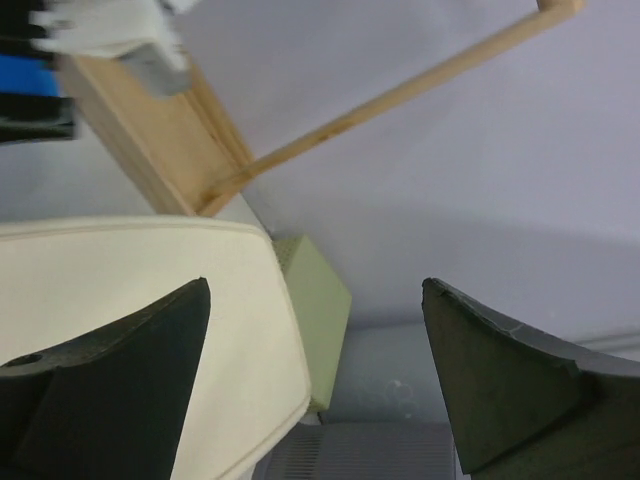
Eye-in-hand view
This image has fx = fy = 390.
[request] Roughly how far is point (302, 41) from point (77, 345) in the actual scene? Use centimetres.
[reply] about 66.1 centimetres
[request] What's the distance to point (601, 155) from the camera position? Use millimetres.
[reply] about 613 millimetres
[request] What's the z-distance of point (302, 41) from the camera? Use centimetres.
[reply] about 64.2 centimetres
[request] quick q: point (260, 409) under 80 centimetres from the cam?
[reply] yes
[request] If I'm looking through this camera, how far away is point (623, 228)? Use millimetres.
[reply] about 659 millimetres
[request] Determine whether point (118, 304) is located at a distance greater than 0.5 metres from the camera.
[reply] no
